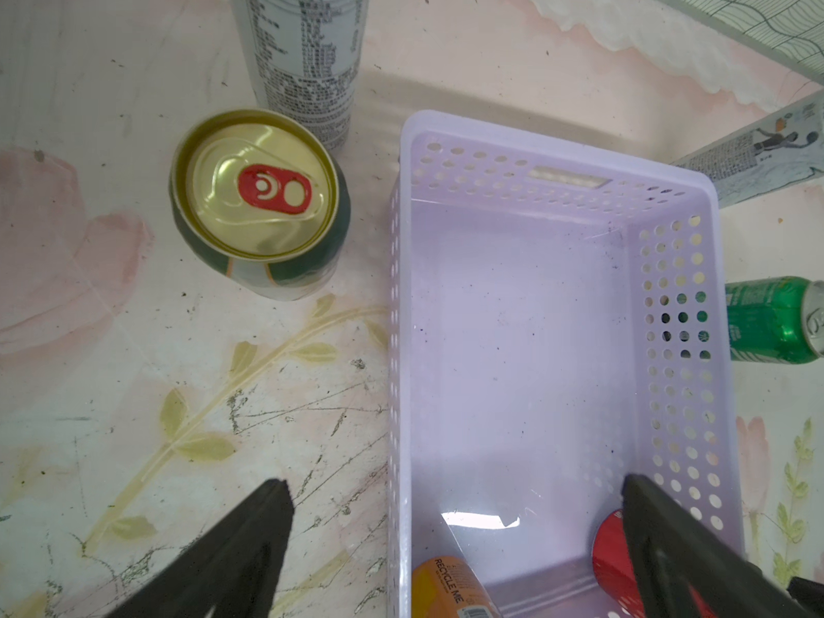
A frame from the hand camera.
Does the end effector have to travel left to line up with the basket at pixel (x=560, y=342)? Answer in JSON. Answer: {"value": false}
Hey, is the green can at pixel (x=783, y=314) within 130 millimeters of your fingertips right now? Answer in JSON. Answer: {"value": false}
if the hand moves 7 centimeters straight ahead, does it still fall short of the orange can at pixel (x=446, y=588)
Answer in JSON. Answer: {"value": false}
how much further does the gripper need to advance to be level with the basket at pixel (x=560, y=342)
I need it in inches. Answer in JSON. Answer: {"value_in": 7.7}
